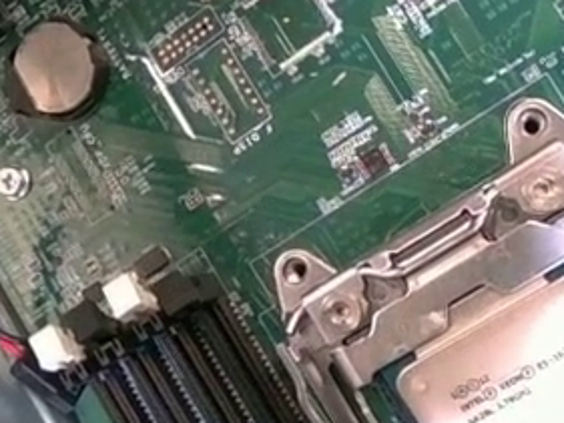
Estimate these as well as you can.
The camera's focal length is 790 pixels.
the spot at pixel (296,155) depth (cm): 16.9
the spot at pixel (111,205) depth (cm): 17.9
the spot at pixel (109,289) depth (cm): 15.9
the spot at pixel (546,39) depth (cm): 15.7
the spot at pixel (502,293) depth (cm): 15.1
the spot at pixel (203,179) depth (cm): 17.4
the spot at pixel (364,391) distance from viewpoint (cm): 16.0
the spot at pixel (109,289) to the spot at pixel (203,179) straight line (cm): 3.3
